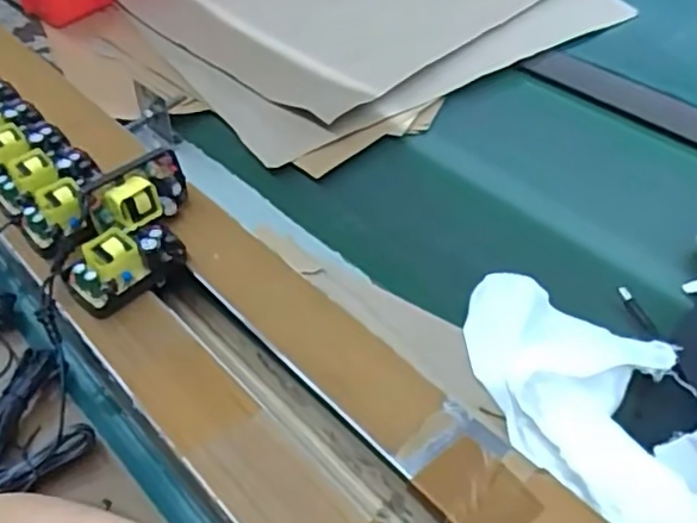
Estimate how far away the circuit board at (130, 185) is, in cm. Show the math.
Edge pixels: (87, 216), (185, 177)
True size ≈ 6.9 cm
Size in pixels = √((185 − 87)² + (216 − 177)²) = 105 px
Focal length ≈ 690 px
Distance from the camera = focal length × true size / size in pixels = 690 × 6.9 / 105 = 45.3 cm
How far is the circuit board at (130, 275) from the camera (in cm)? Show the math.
Edge pixels: (70, 294), (175, 235)
True size ≈ 7.4 cm
Size in pixels = √((175 − 70)² + (294 − 235)²) = 120 px
Distance from the camera = focal length × true size / size in pixels = 690 × 7.4 / 120 = 42.5 cm
